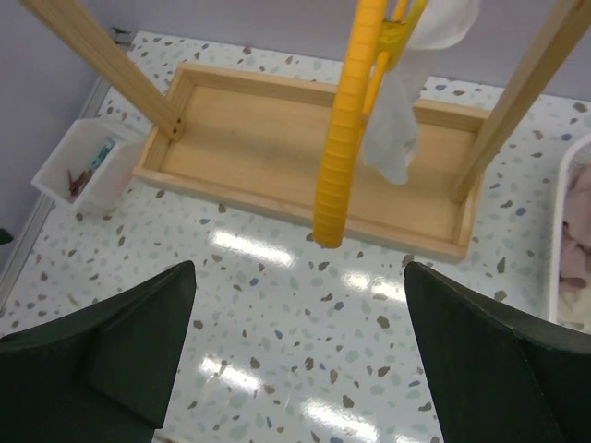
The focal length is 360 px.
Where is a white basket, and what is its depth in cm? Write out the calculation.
Pixel: (78, 148)
Opposite edges: (58, 145), (126, 183)
Size in the image = sqrt((126 - 58)**2 + (183 - 145)**2) = 78 px
Physical size ~ 13.5 cm
Distance = focal length * physical size / size in the image = 360 * 13.5 / 78 = 62.3 cm
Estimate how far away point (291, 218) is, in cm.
58.9
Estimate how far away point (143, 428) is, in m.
0.113
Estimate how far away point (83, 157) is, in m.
0.702
